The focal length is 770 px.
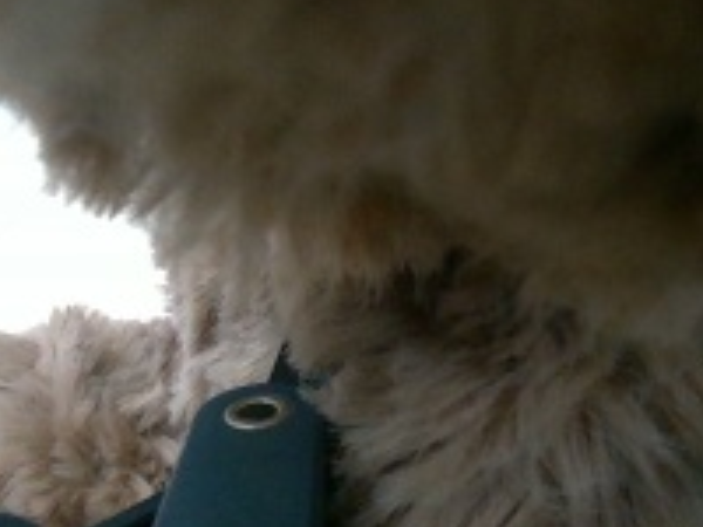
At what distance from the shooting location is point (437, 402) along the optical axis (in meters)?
0.077

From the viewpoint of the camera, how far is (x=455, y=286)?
80mm

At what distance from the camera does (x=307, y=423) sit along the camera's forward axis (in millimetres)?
76

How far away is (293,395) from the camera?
8.2cm

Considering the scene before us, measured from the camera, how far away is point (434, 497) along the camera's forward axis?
0.243ft

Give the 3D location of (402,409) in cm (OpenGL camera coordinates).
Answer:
(0.5, -1.5, -7.8)

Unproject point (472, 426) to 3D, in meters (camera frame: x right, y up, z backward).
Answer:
(0.012, -0.017, -0.075)

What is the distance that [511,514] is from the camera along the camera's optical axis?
0.238 ft

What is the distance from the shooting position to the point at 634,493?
7.3cm

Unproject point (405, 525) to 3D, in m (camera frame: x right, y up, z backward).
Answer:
(0.005, -0.026, -0.074)

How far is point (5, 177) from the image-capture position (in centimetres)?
26.3

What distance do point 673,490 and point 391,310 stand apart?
0.114 ft

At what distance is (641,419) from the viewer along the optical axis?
7.4cm
